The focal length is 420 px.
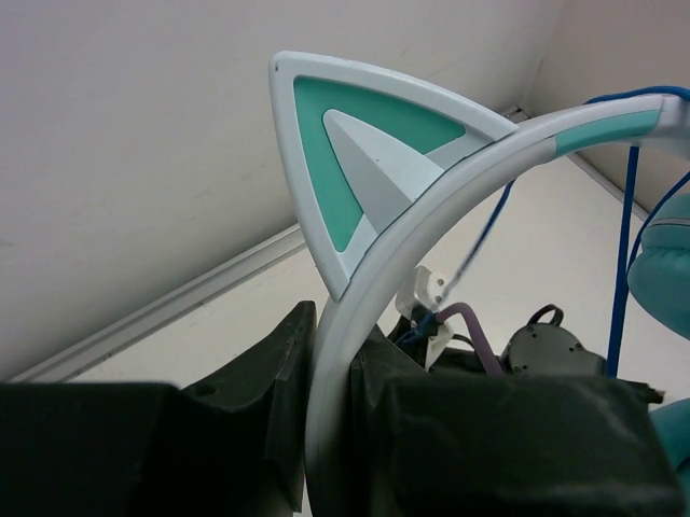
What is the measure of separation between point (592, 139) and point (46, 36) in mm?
431

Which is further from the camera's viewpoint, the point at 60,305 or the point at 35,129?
the point at 60,305

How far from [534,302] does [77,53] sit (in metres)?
0.642

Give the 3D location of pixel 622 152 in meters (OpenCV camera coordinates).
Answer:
(0.496, -0.202, 0.752)

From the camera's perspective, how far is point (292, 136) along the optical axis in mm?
93

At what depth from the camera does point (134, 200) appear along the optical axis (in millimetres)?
524

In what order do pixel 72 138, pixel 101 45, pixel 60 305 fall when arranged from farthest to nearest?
pixel 60 305, pixel 72 138, pixel 101 45

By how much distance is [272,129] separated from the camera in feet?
1.851

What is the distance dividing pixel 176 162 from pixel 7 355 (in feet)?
1.241

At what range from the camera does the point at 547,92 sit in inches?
32.33

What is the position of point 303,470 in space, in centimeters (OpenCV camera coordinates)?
(-1.0, 4.8, 9.8)

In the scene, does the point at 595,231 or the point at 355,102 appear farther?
the point at 595,231

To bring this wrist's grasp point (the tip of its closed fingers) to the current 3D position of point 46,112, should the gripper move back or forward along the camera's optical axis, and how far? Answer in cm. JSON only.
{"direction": "forward", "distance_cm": 24.1}

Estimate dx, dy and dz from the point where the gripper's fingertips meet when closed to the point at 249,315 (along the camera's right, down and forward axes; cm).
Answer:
(-14.2, 6.0, 48.5)

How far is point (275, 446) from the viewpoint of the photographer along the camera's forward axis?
65mm

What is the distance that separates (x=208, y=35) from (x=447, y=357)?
0.393m

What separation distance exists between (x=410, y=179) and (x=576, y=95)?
2.779 ft

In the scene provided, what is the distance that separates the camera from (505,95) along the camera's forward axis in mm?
831

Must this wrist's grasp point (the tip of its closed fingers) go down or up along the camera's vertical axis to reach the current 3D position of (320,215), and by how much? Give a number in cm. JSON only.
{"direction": "up", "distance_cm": 2.7}

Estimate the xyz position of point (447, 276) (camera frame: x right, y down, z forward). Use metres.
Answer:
(0.157, 0.019, 0.663)

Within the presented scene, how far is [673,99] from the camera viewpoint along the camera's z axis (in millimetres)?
93

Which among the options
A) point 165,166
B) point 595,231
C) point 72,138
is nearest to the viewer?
point 72,138

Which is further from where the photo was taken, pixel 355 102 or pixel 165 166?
pixel 165 166

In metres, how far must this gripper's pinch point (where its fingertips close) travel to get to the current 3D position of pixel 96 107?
0.397

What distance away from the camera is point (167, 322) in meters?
0.638

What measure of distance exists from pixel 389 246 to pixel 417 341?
280mm

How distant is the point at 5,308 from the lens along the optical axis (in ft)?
1.740
